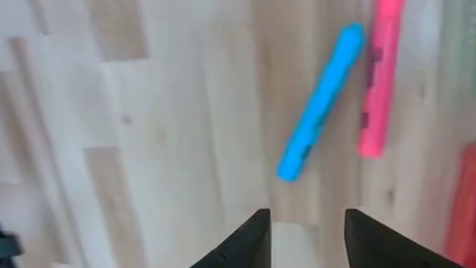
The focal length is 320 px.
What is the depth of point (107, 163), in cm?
29.7
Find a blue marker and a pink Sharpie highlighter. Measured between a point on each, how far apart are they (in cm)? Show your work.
Blue marker: at (350, 41), depth ~ 20.6 cm
Pink Sharpie highlighter: at (375, 131), depth ~ 22.2 cm
Difference in the image plane ~ 6.0 cm
Depth difference = 22.2 - 20.6 = 1.6 cm
Distance = sqrt(difference in the image plane**2 + depth difference**2) = sqrt(6.0**2 + 1.6**2) = 6.2 cm
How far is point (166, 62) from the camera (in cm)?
25.2
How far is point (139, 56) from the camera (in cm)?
25.4
